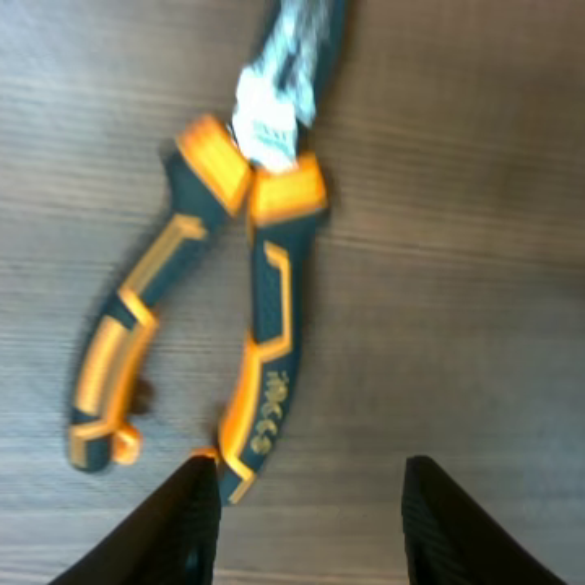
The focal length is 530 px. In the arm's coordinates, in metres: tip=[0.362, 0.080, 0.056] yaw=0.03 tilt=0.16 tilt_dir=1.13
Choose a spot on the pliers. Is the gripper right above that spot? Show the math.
Pliers: pixel (234, 161)
Where the gripper would land: (300, 358)
Error right in the image ≈ -0.015 m
Error up in the image ≈ 0.052 m
Image right, in the arm's axes = (cos(yaw), sin(yaw)) = (cos(0.03), sin(0.03)) = (1.000, 0.030)
Image up, in the arm's axes = (-sin(yaw), cos(yaw)) = (-0.030, 1.000)
Move = error right · image right + error up · image up = -0.015 · (1.000, 0.030) + 0.052 · (-0.030, 1.000) = (-0.017, 0.052) m
Target = tip + move = (0.362, 0.080) + (-0.017, 0.052) = (0.345, 0.132) m
Length of the move = √((-0.017)² + 0.052²) = 0.055 m
Lined up (within 0.02 m)? 0.055 ≥ 0.02, so no
